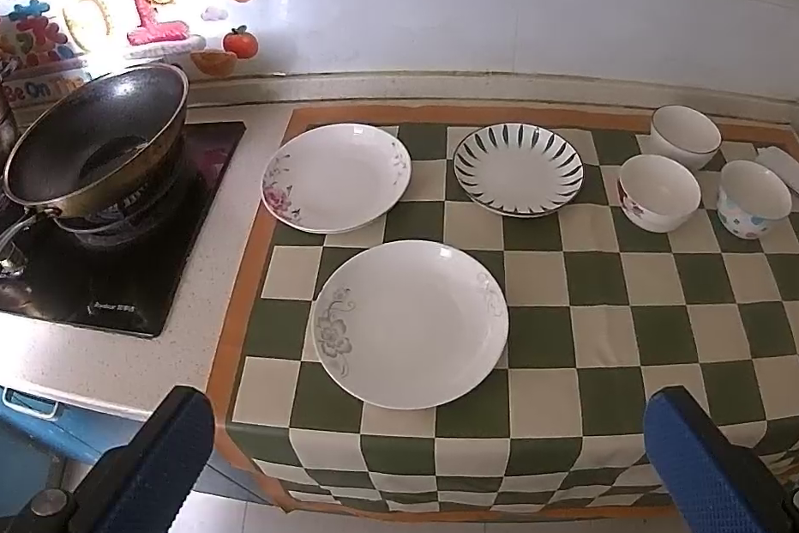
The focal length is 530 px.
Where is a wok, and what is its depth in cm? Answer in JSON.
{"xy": [97, 143], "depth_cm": 73.6}
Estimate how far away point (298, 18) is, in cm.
78.6
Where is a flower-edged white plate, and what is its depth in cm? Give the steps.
Position in the image: (336, 178)
Opposite edges: (261, 178), (410, 178)
Apparent span = 410 - 261 = 149 px
Actual span: about 21.7 cm
Depth = focal length * actual span / apparent span = 530 * 21.7 / 149 = 77.2 cm
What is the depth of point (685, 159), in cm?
71.5
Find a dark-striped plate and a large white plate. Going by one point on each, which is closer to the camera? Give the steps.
Dark-striped plate: pixel (517, 171), depth: about 76.3 cm
Large white plate: pixel (411, 324), depth: about 60.3 cm
Depths: 60.3 < 76.3
Answer: large white plate
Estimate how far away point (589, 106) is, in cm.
86.7
